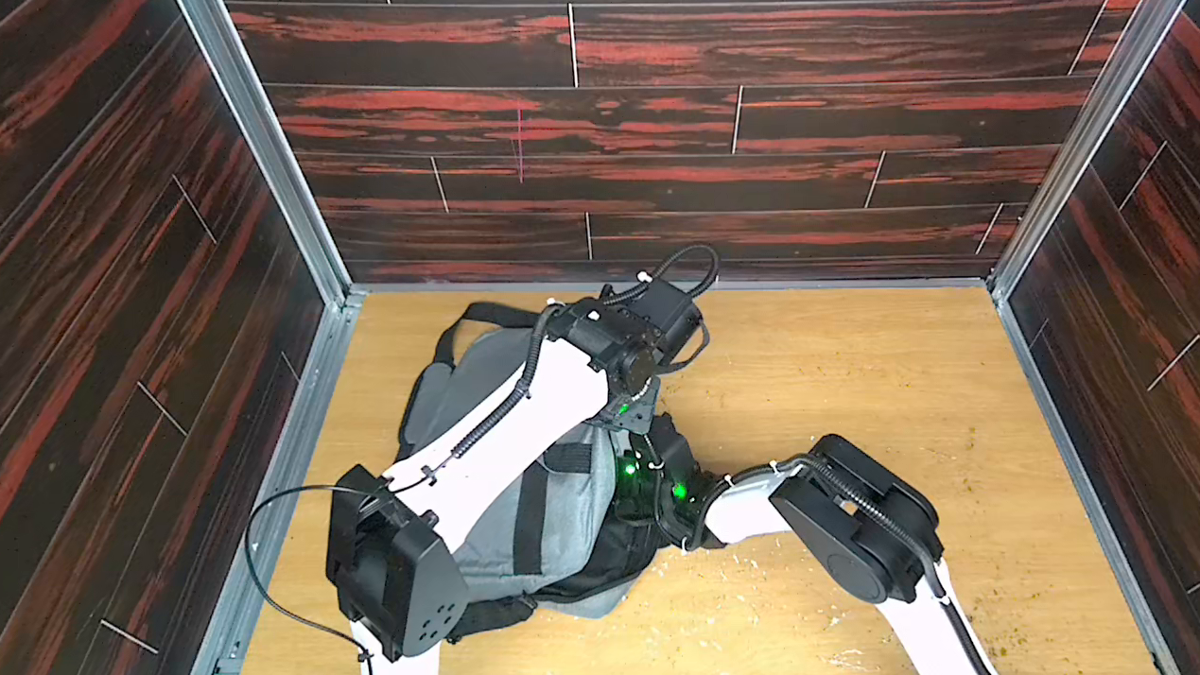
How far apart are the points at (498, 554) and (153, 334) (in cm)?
47.1
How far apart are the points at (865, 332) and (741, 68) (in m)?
0.485
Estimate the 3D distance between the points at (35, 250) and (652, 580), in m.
0.742
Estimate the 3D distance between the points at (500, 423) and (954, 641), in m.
0.443
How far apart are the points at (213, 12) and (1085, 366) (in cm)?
128.5
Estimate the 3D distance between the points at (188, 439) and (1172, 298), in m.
1.232
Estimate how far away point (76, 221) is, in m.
0.687
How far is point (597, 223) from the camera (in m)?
1.141
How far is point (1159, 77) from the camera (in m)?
0.894
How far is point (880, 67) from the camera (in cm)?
93.7
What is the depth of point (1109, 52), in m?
0.932
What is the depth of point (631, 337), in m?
0.569
